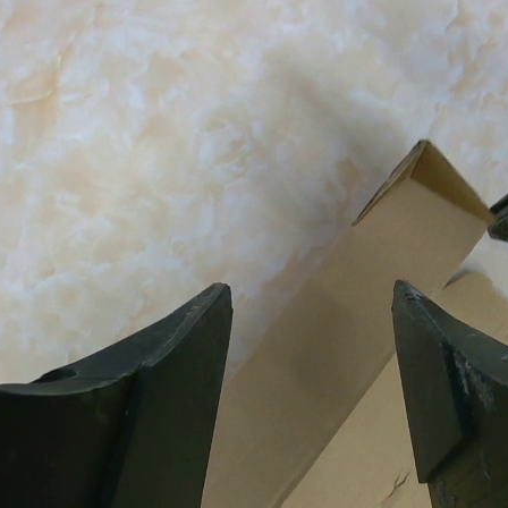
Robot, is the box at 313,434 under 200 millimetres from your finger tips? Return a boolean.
true
